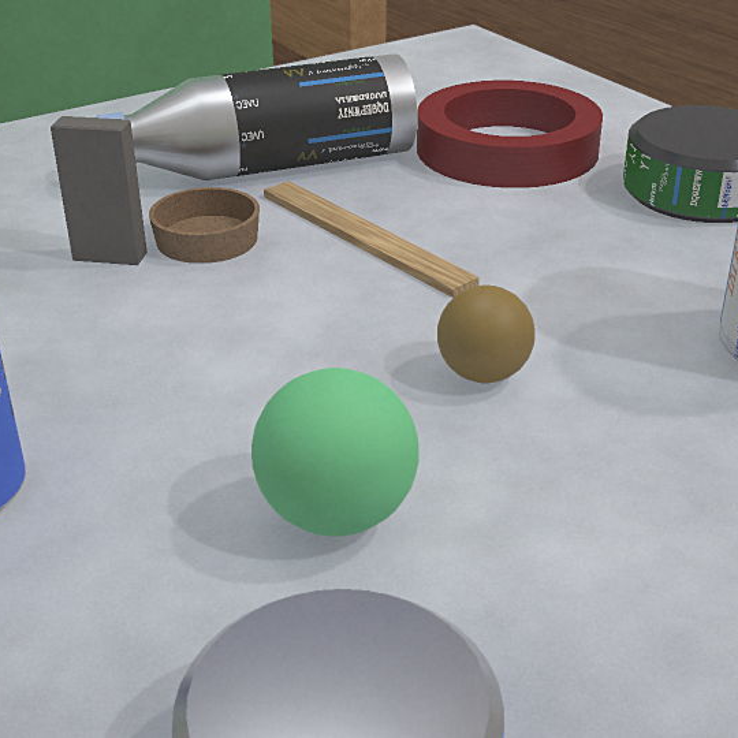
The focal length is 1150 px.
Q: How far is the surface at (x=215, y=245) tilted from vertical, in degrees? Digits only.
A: 7
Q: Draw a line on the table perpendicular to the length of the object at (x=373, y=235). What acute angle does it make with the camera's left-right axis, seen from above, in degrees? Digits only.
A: 41
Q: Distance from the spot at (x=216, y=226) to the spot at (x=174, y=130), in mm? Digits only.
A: 61
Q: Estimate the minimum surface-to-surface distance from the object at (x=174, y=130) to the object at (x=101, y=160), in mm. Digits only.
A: 56
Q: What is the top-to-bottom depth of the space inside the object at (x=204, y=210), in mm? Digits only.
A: 14
